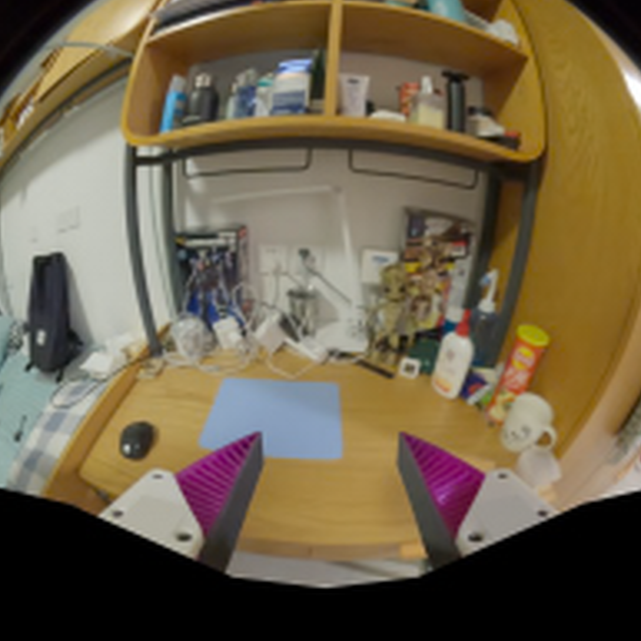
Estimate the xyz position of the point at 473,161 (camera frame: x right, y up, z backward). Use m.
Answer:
(0.343, 0.363, -0.516)

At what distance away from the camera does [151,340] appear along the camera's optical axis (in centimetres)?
68.3

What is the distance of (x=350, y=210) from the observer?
728 mm

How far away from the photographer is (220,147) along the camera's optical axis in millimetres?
539

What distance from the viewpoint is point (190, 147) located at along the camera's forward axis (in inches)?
21.24

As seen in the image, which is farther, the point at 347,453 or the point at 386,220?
the point at 386,220

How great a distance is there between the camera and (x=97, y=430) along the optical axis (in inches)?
17.90

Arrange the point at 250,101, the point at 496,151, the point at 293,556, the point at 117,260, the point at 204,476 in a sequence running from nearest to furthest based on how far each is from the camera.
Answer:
the point at 204,476 < the point at 293,556 < the point at 496,151 < the point at 250,101 < the point at 117,260

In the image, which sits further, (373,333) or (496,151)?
(373,333)

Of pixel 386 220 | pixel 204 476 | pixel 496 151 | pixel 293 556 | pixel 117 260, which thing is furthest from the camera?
pixel 117 260

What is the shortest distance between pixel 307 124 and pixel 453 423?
2.083 feet

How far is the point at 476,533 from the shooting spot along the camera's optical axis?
60mm

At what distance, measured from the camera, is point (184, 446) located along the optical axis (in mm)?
470

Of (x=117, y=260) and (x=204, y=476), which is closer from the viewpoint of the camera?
(x=204, y=476)

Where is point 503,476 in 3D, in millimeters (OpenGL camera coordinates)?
(74, -63, -87)

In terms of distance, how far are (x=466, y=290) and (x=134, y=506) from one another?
33.03 inches

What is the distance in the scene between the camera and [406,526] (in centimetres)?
34.1

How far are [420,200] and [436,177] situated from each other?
0.08 meters

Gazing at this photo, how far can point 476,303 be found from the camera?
2.467ft

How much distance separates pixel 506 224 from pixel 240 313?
765mm

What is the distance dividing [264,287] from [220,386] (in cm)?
33.3

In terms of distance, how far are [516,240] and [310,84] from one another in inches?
21.32

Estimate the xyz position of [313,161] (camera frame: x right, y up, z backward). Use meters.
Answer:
(-0.019, 0.411, -0.671)
